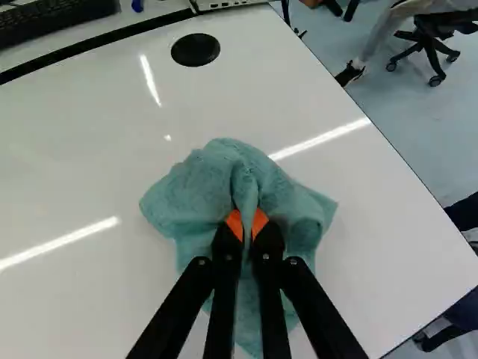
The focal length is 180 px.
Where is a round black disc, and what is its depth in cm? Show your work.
Position in the image: (195, 50)
Endpoints: (171, 50), (219, 50)
Size in pixels = 219 − 171 = 48 px
Real size ≈ 8.9 cm
Depth = focal length × real size / size in pixels = 180 × 8.9 / 48 = 33.4 cm
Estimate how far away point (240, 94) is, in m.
0.285
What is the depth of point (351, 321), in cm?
17.7
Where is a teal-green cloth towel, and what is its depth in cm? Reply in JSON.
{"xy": [221, 175], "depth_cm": 16.8}
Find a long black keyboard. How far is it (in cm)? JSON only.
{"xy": [57, 14], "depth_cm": 32.2}
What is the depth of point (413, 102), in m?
1.271
